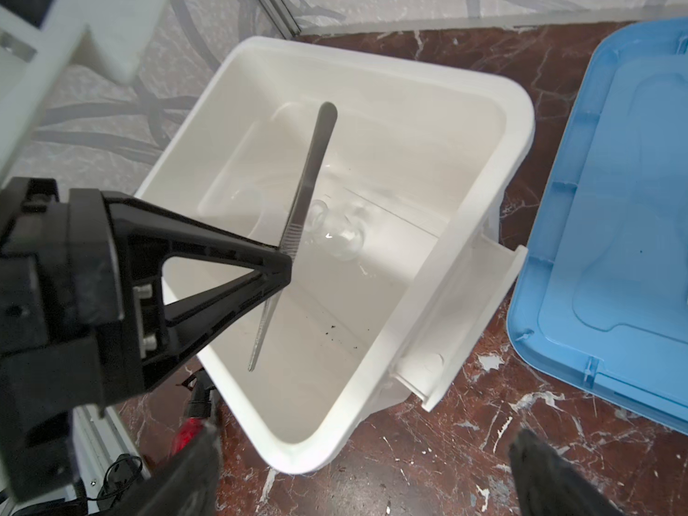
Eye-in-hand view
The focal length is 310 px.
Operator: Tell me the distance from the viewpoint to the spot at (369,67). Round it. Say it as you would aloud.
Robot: Twenty-three centimetres.
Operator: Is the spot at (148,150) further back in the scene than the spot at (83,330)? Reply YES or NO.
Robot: YES.
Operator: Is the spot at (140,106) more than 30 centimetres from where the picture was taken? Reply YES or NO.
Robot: YES.
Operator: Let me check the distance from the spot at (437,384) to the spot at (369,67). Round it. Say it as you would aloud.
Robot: Twenty-one centimetres.
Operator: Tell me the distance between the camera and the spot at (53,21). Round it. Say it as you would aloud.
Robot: Eight centimetres.
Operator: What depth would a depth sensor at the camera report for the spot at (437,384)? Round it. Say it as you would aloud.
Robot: Sixteen centimetres.
